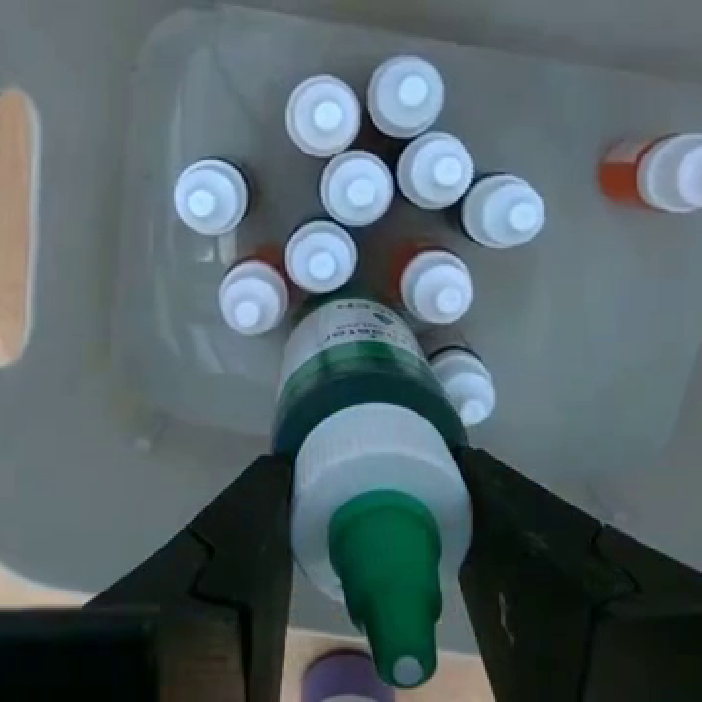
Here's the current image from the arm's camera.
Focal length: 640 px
Is one of the white-capped bottles wider than 4.4 cm in width? Nope
With the green food-coloring bottle as the destination, does the white-capped bottles travel closer to the camera or farther from the camera? Closer
If the green food-coloring bottle were slid to the white-capped bottles, which way would it move in the image, down or up? Up
